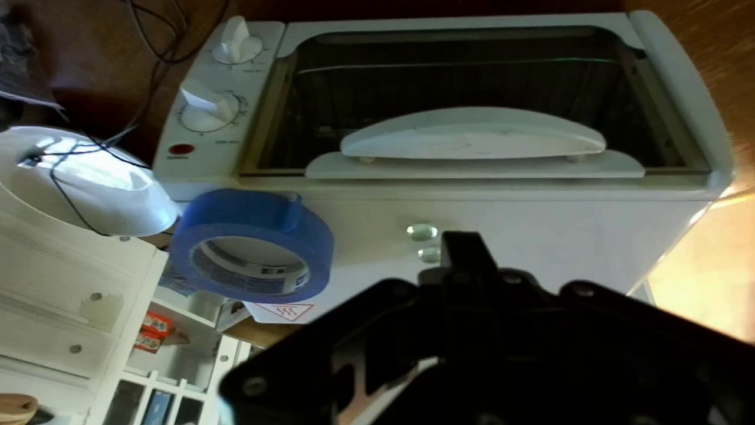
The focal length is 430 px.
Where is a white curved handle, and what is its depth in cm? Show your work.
Position in the image: (472, 135)
Edge pixels: (351, 133), (600, 133)
Span in pixels = 600 − 351 = 249 px
Actual span ≈ 13.8 cm
Distance from the camera = focal length × actual span ÷ span in pixels = 430 × 13.8 ÷ 249 = 23.8 cm
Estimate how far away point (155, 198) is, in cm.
59.1
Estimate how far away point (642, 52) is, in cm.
31.9
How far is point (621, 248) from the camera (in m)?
0.30
